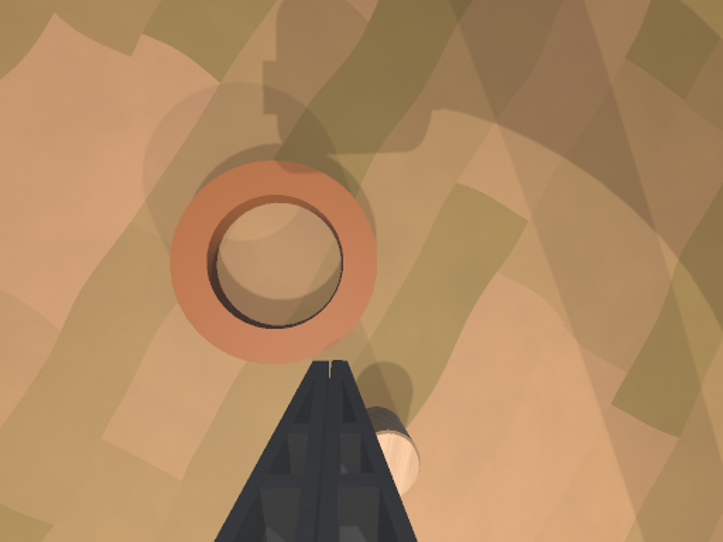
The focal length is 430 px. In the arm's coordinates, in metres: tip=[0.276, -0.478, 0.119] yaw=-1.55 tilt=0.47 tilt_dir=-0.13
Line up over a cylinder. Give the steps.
Cylinder: at (396, 448)
Spot straight below the gripper: (324, 328)
Gap right in the picture ≈ 0.036 m
Gap up in the picture ≈ -0.060 m
Picture right, in the arm's axes = (cos(yaw), sin(yaw)) = (cos(-1.55), sin(-1.55)) = (0.021, -1.000)
Picture up, in the arm's axes = (-sin(yaw), cos(yaw)) = (1.000, 0.021)
Move = gap right · picture right + gap up · picture up = 0.036 · (0.021, -1.000) + (-0.060) · (1.000, 0.021) = (-0.059, -0.037) m
Target = tip + move = (0.276, -0.478) + (-0.059, -0.037) = (0.217, -0.515) m
Length of the move = √((-0.059)² + (-0.037)²) = 0.070 m
Lined up to begin with (within 0.02 m)? 0.070 ≥ 0.02, so no
